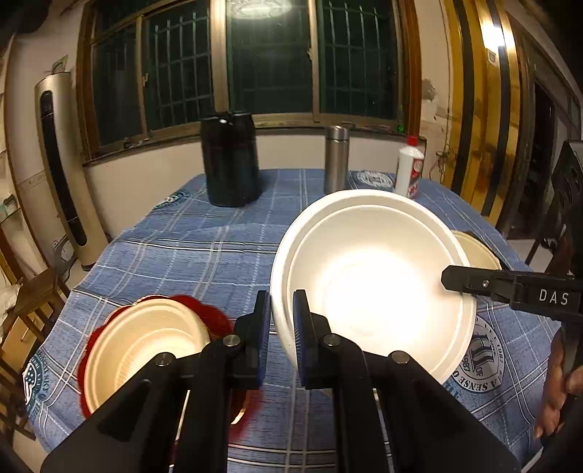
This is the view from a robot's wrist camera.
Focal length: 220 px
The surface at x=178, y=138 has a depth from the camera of 1.30m.
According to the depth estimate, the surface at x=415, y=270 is 0.16m from the camera.
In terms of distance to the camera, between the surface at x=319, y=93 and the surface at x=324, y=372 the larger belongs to the surface at x=319, y=93.
